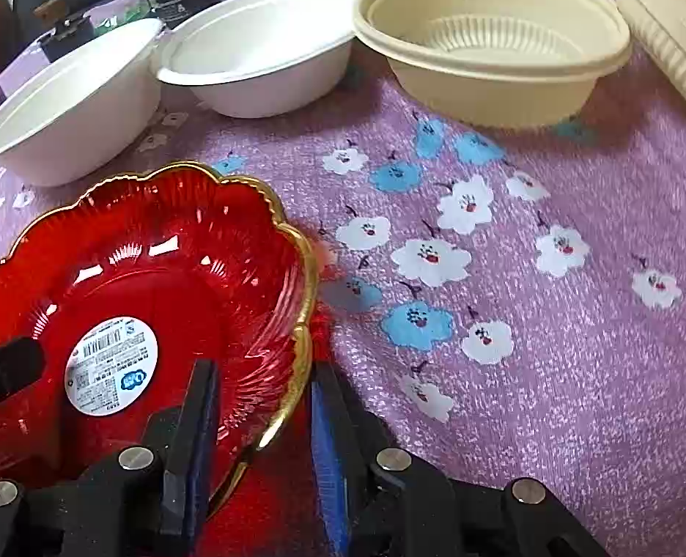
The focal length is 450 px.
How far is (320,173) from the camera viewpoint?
0.201 m

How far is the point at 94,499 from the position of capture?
60 millimetres

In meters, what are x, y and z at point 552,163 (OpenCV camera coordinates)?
(0.095, -0.049, 0.180)

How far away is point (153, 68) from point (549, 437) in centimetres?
24.6

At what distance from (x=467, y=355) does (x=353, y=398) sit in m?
0.051

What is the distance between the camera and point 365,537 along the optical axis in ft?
0.221

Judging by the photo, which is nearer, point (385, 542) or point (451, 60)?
point (385, 542)

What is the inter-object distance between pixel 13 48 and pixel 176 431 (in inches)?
74.93

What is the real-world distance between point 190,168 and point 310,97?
86 millimetres

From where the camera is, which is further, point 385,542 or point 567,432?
point 567,432

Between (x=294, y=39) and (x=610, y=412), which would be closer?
(x=610, y=412)

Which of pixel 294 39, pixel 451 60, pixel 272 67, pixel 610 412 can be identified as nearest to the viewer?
pixel 610 412

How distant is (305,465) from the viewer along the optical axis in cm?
12.2

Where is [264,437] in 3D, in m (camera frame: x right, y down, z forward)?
(-0.018, 0.039, 0.104)

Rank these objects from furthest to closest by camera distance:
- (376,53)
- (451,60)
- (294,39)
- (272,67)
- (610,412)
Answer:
(294,39) > (376,53) > (272,67) > (451,60) > (610,412)

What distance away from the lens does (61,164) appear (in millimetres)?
206

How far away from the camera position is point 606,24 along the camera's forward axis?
0.176m

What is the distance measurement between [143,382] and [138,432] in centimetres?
1.9

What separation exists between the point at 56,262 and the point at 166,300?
0.062m

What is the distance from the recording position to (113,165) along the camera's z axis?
0.232 meters

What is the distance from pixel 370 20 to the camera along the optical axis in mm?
202

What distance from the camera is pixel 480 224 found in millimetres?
165

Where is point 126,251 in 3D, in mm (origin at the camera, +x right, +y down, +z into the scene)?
(-94, -11, 180)
